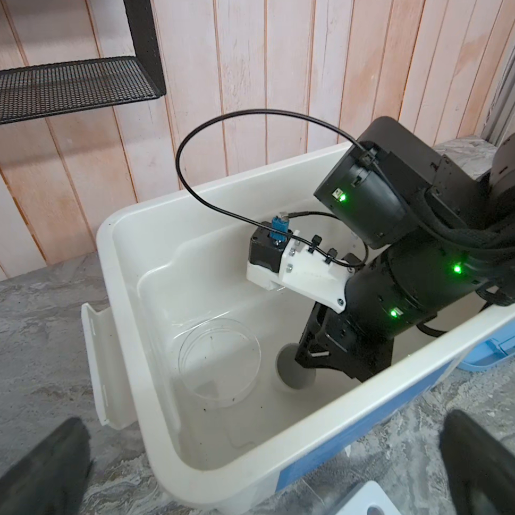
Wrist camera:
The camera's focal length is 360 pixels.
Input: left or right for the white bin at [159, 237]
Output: The answer is left.
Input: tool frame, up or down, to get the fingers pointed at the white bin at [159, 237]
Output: It's down.
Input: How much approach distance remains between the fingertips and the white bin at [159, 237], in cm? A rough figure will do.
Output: 25 centimetres ahead.
